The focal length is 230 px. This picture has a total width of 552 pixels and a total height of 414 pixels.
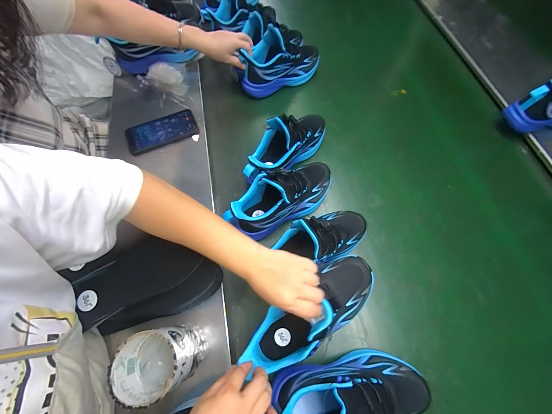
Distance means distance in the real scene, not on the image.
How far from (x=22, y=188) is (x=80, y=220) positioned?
49 millimetres

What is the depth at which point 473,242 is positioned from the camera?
0.497 metres

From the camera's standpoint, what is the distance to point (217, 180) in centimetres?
56.1

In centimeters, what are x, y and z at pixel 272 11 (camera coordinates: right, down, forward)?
(-1.0, -61.4, 73.2)

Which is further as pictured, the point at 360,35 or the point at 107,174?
the point at 360,35

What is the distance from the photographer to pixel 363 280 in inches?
14.76

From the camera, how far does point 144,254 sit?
378mm

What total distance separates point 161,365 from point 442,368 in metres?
0.460

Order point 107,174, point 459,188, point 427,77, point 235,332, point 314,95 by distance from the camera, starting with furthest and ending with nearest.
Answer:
point 427,77 > point 314,95 > point 459,188 > point 235,332 > point 107,174

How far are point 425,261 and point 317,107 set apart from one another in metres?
0.457

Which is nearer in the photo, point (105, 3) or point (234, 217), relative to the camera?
point (234, 217)

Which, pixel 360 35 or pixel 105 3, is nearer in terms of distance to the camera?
pixel 105 3

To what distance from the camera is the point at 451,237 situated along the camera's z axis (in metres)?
0.499

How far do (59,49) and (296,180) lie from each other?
884 mm

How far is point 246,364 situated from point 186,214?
0.723ft

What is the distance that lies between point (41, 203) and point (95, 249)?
0.230ft

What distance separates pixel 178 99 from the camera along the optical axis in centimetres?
61.7

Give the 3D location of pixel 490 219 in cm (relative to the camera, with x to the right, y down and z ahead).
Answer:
(51.9, 3.0, 56.3)

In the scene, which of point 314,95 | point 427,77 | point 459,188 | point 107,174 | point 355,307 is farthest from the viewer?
point 427,77

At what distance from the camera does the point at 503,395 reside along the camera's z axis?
0.386 m

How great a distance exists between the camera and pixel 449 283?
0.456 meters

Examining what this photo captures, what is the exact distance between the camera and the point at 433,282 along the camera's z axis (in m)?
0.458

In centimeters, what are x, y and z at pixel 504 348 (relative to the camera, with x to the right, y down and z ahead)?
(39.8, 24.6, 40.5)
